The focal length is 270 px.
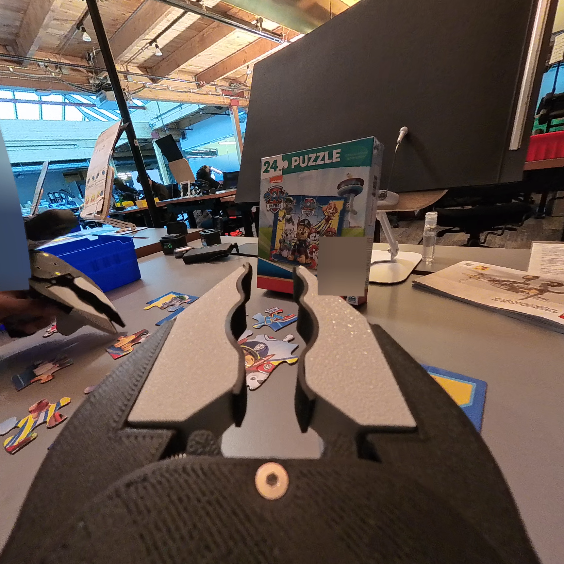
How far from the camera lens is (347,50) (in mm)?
441

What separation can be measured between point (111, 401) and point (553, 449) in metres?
0.259

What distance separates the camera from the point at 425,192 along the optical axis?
0.369 metres

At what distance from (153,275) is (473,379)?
0.667m

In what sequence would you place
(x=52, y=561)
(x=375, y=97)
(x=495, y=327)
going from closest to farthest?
(x=52, y=561)
(x=495, y=327)
(x=375, y=97)

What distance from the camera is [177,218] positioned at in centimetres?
460.1

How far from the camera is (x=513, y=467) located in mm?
173

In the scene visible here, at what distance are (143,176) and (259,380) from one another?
5.803ft

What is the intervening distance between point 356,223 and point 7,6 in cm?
605.4

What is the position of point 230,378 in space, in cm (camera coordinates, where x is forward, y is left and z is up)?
(7.2, 1.4, -2.6)

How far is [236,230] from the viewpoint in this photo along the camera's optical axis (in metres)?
3.155

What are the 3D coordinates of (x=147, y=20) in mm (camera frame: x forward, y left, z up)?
(4176, 2033, 3903)

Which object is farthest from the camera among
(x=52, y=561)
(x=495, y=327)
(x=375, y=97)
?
(x=375, y=97)

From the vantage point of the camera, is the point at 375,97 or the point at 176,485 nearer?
the point at 176,485

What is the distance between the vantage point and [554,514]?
0.149 metres

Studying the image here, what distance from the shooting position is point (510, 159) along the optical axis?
31.3cm

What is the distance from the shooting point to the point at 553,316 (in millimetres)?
296

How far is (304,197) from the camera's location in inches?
16.02

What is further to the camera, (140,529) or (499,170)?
(499,170)

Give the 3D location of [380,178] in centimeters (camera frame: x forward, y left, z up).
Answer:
(37.9, -13.0, 13.8)

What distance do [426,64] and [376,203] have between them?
18.1cm

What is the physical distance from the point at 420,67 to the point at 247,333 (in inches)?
16.26
